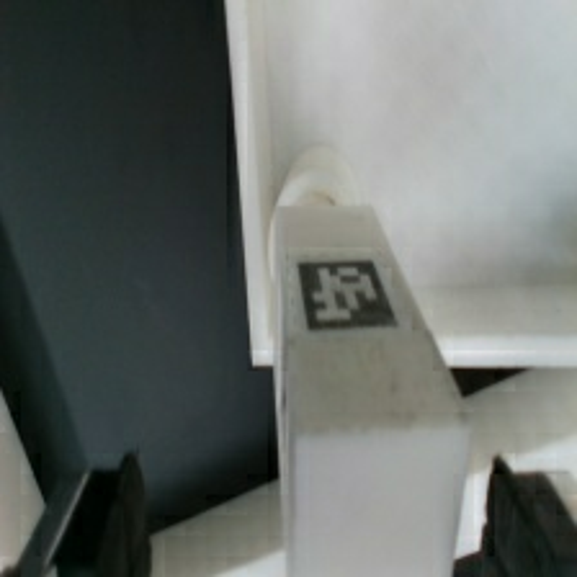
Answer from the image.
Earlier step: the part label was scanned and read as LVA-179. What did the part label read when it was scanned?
The part label read LVA-179.
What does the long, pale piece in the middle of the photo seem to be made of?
Probably white plastic
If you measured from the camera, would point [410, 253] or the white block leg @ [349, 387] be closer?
white block leg @ [349, 387]
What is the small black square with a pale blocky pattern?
It is a printed marker of the kind that cameras use for tracking.
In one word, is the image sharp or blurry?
Blurry
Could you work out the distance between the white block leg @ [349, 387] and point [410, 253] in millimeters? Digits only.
98
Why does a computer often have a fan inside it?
The fan moves air over the hot parts to keep them from overheating.
